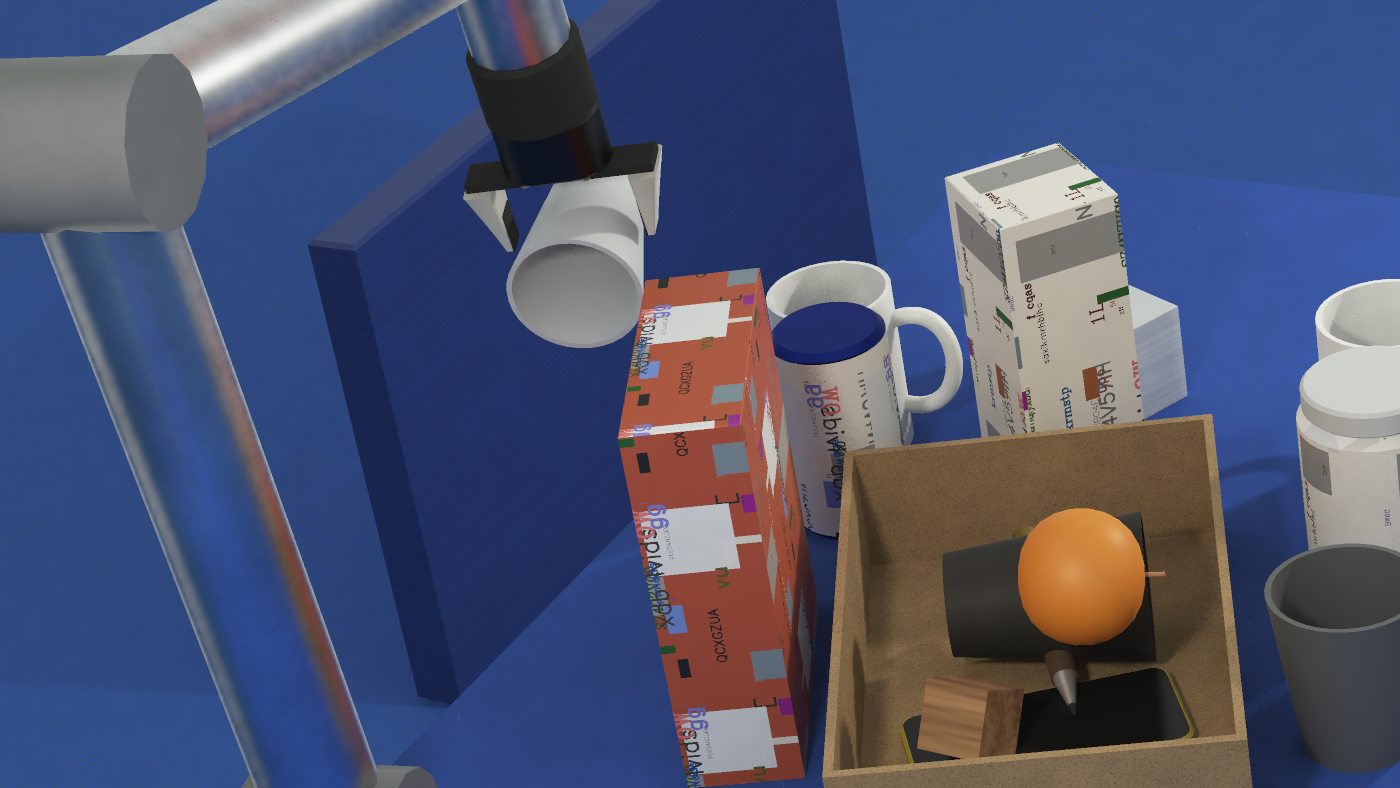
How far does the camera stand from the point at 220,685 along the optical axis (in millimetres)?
1562

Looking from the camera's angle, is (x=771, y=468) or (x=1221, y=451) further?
(x=1221, y=451)

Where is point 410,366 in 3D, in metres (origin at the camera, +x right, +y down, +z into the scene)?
(-0.263, -0.025, 3.200)

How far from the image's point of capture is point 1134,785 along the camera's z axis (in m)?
1.66

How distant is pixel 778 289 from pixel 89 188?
739 mm

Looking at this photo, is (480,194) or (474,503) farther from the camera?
(474,503)

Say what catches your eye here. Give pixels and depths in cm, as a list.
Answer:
- box (721, 527): 172.6 cm

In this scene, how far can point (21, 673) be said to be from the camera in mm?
3531

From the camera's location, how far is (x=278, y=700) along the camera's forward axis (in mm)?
1555

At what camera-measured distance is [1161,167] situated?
4089mm

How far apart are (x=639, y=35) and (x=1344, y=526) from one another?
172.4 centimetres

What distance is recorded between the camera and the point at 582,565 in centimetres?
349.4

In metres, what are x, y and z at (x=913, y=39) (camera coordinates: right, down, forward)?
(0.273, -0.454, 4.514)

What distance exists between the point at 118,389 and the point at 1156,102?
2.92 metres

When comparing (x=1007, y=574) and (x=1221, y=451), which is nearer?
(x=1007, y=574)

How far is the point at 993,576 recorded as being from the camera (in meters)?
1.81

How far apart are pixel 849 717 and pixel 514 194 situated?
1.60 metres

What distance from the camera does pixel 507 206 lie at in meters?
1.95
